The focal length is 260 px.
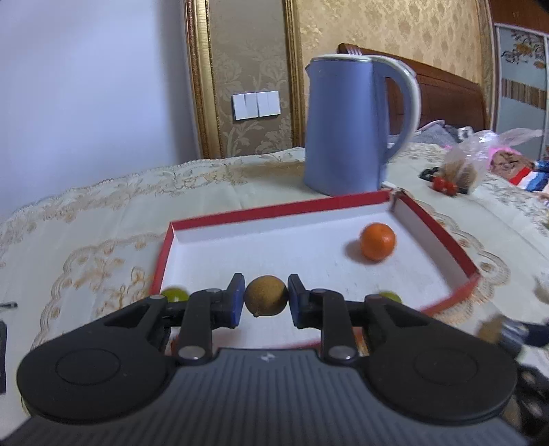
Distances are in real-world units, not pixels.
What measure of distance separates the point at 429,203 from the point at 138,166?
883 mm

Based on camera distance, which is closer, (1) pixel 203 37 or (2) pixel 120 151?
(1) pixel 203 37

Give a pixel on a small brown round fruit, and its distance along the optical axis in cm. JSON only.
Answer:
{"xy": [266, 295], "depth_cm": 12.8}

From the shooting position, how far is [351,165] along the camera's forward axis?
1.245 feet

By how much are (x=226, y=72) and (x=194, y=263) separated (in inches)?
27.67

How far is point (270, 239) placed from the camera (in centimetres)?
31.4

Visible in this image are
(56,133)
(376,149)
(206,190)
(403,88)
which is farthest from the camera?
(56,133)

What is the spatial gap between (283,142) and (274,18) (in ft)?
1.60

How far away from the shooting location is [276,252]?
29.3cm

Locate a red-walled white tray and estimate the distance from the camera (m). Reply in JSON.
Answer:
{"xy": [260, 210], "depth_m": 0.320}

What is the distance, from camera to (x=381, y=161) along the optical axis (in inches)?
15.07

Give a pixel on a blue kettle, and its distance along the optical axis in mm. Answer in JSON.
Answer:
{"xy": [347, 124], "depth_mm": 352}

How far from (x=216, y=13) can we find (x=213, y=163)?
545 millimetres

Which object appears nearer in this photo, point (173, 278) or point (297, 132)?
point (173, 278)

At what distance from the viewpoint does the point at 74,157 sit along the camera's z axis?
0.70m

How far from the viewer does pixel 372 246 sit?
0.845 feet

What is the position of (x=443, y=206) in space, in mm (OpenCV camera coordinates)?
(301, -19, 362)

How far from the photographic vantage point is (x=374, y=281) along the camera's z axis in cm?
24.4

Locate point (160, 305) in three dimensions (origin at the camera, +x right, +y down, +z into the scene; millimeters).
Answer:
(-41, 34, 88)

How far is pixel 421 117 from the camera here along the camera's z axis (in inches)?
44.60
